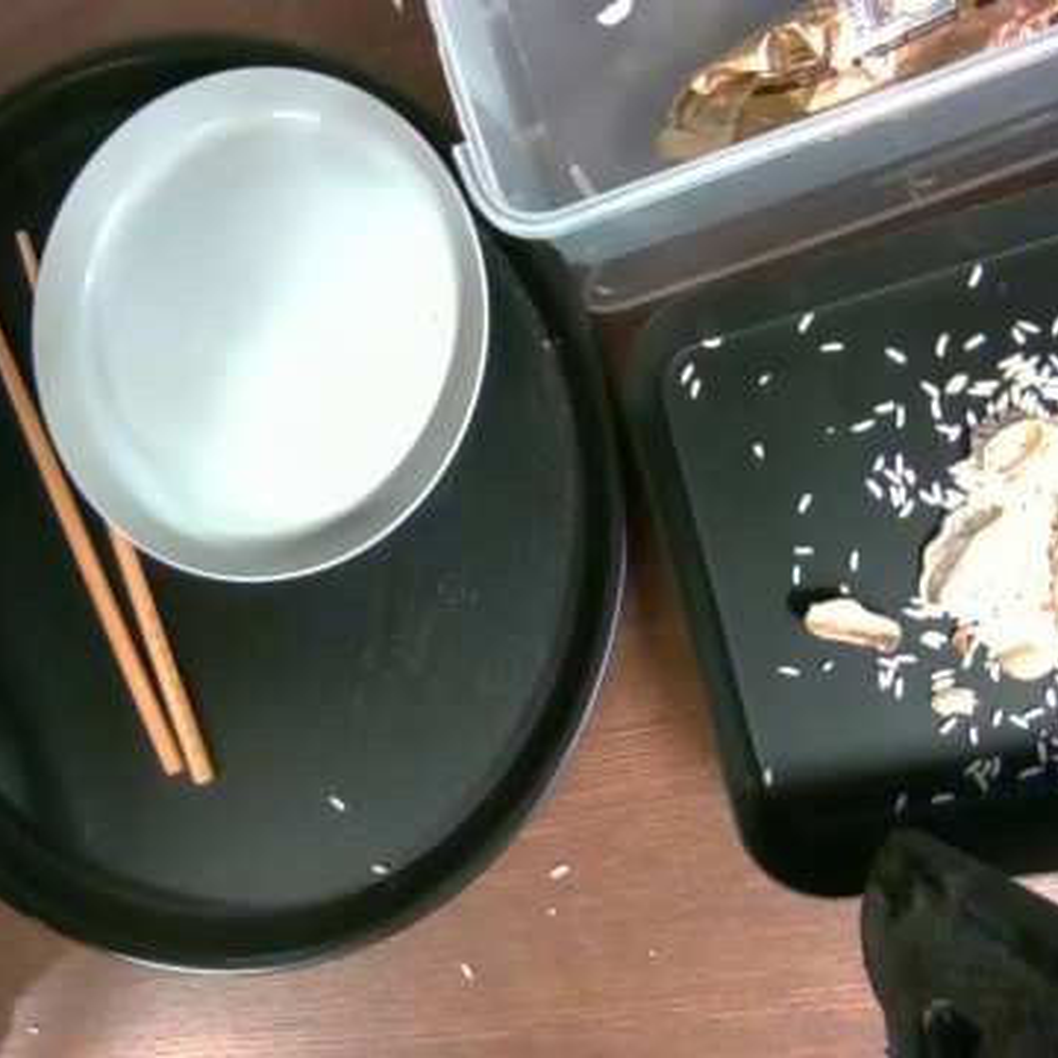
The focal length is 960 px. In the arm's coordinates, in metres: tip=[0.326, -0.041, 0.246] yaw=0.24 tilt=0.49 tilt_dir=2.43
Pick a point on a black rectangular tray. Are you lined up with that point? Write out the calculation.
Black rectangular tray: at (836, 750)
Spot straight below the gripper: (618, 609)
Error right in the image ≈ 0.071 m
Error up in the image ≈ -0.047 m
Image right, in the arm's axes = (cos(yaw), sin(yaw)) = (cos(0.24), sin(0.24)) = (0.971, 0.238)
Image up, in the arm's axes = (-sin(yaw), cos(yaw)) = (-0.238, 0.971)
Move = error right × image right + error up × image up = 0.071 × (0.971, 0.238) + (-0.047) × (-0.238, 0.971) = (0.080, -0.029) m
Target = tip + move = (0.326, -0.041) + (0.080, -0.029) = (0.406, -0.070) m
Length of the move = √(0.080² + (-0.029)²) = 0.085 m
Lined up (within 0.02 m)? 0.085 ≥ 0.02, so no
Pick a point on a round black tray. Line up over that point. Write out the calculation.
Round black tray: at (392, 677)
Spot straight below the gripper: (618, 609)
Error right in the image ≈ -0.085 m
Error up in the image ≈ -0.032 m
Image right, in the arm's axes = (cos(yaw), sin(yaw)) = (cos(0.24), sin(0.24)) = (0.971, 0.238)
Image up, in the arm's axes = (-sin(yaw), cos(yaw)) = (-0.238, 0.971)
Move = error right × image right + error up × image up = -0.085 × (0.971, 0.238) + (-0.032) × (-0.238, 0.971) = (-0.075, -0.051) m
Target = tip + move = (0.326, -0.041) + (-0.075, -0.051) = (0.251, -0.092) m
Length of the move = √((-0.075)² + (-0.051)²) = 0.091 m
Lined up to begin with (within 0.02 m)? 0.091 ≥ 0.02, so no
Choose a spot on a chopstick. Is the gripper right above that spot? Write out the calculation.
Chopstick: at (183, 718)
Spot straight below the gripper: (618, 609)
Error right in the image ≈ -0.174 m
Error up in the image ≈ -0.054 m
Image right, in the arm's axes = (cos(yaw), sin(yaw)) = (cos(0.24), sin(0.24)) = (0.971, 0.238)
Image up, in the arm's axes = (-sin(yaw), cos(yaw)) = (-0.238, 0.971)
Move = error right × image right + error up × image up = -0.174 × (0.971, 0.238) + (-0.054) × (-0.238, 0.971) = (-0.156, -0.094) m
Target = tip + move = (0.326, -0.041) + (-0.156, -0.094) = (0.170, -0.135) m
Length of the move = √((-0.156)² + (-0.094)²) = 0.182 m
Lined up (within 0.02 m)? 0.182 ≥ 0.02, so no
